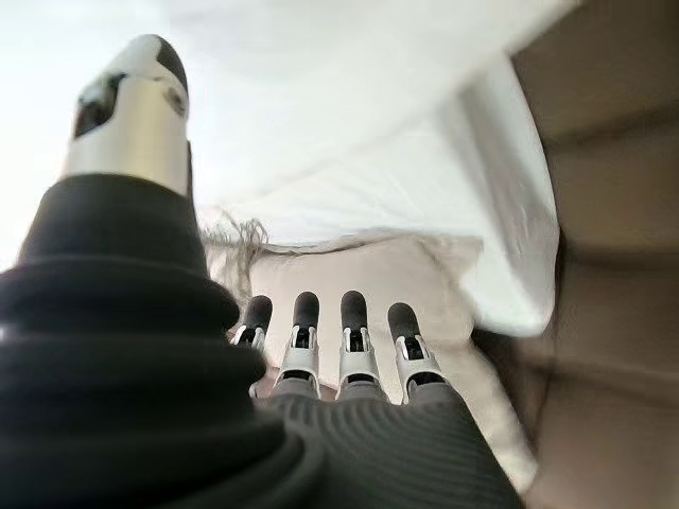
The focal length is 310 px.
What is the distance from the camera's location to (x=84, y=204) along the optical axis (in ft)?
0.189

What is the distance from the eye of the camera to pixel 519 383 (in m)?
0.518

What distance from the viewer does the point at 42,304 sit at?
50 millimetres

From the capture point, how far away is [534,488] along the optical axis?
45.4 centimetres

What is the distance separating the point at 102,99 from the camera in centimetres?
6.7

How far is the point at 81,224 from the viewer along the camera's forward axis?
56 millimetres

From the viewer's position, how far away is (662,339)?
1.378 ft

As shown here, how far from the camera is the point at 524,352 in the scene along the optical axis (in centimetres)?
53.0
